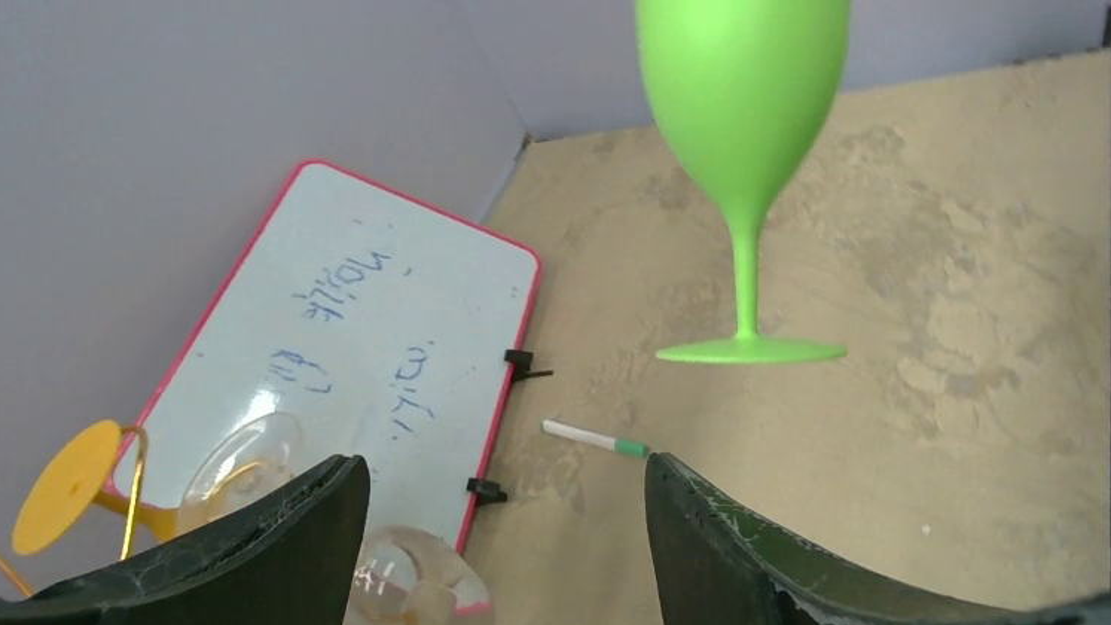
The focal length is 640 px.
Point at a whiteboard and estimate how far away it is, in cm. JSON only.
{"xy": [359, 331], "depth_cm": 64.6}
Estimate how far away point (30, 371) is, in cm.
53.4
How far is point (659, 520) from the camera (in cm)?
13.0
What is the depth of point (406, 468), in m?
0.598
